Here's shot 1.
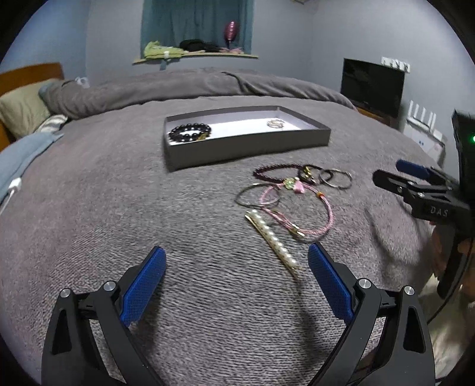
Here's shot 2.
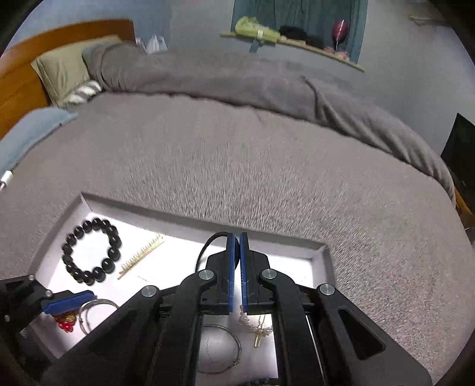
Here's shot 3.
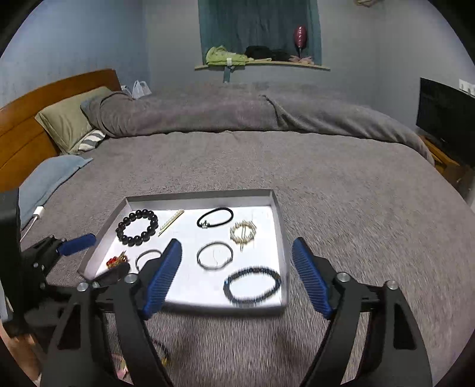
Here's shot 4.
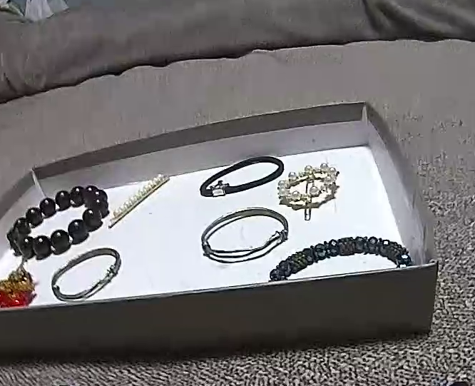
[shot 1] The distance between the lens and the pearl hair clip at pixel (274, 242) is 13.5 cm.
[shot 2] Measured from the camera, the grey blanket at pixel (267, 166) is 29.3 cm away.
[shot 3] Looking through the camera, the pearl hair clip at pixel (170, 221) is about 30.7 cm away.
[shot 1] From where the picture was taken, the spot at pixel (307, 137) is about 29.2 cm away.
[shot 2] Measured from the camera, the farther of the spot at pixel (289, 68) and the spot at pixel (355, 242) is the spot at pixel (289, 68).
